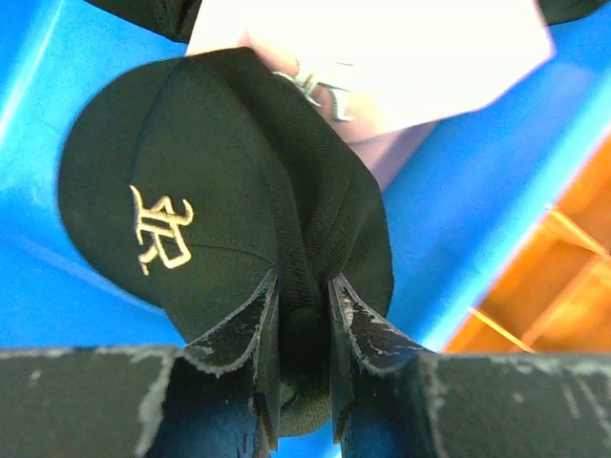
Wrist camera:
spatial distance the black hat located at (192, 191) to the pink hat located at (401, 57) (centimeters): 11
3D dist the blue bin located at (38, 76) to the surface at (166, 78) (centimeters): 14
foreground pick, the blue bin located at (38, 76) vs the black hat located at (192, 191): black hat
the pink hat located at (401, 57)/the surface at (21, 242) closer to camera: pink hat located at (401, 57)
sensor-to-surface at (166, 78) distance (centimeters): 16
